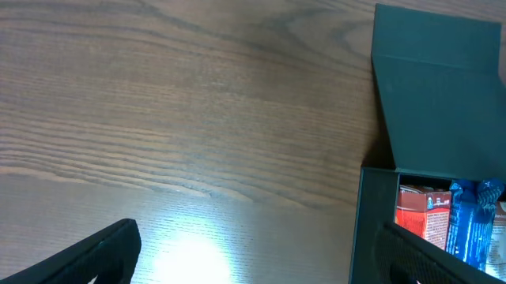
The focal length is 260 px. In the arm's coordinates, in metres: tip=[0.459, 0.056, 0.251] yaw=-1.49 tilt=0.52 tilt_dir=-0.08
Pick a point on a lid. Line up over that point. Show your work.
Lid: at (441, 89)
Spot straight below the gripper: (236, 177)
Gap right in the image ≈ 0.283 m
Gap up in the image ≈ 0.126 m
Image right, in the arm's axes = (cos(yaw), sin(yaw)) = (cos(-1.49), sin(-1.49)) = (0.081, -0.997)
Image up, in the arm's axes = (-sin(yaw), cos(yaw)) = (0.997, 0.081)
Move = gap right × image right + gap up × image up = 0.283 × (0.081, -0.997) + 0.126 × (0.997, 0.081) = (0.149, -0.272) m
Goal = tip + move = (0.459, 0.056) + (0.149, -0.272) = (0.608, -0.216) m
Length of the move = √(0.149² + (-0.272)²) = 0.310 m
Already lined up (within 0.02 m)? 0.310 ≥ 0.02, so no
